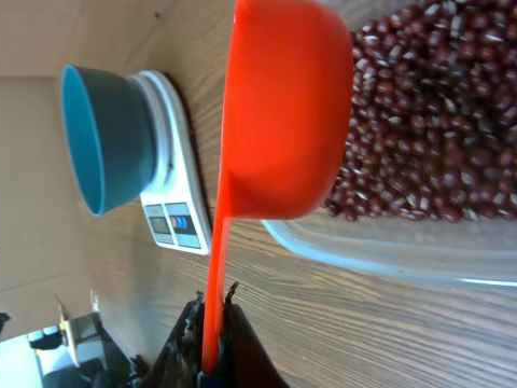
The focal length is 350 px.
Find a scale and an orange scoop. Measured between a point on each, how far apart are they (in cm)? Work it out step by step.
Scale: at (173, 205), depth ≈ 40.8 cm
Orange scoop: at (288, 82), depth ≈ 9.0 cm
Gap in the image plane ≈ 8.5 cm
Depth gap = 40.8 - 9.0 = 31.8 cm
Total distance = sqrt(gap in the image plane^2 + depth gap^2) = sqrt(8.5^2 + 31.8^2) = 32.9 cm
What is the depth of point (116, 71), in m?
0.559
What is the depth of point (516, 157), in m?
0.121
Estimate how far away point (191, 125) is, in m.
0.382
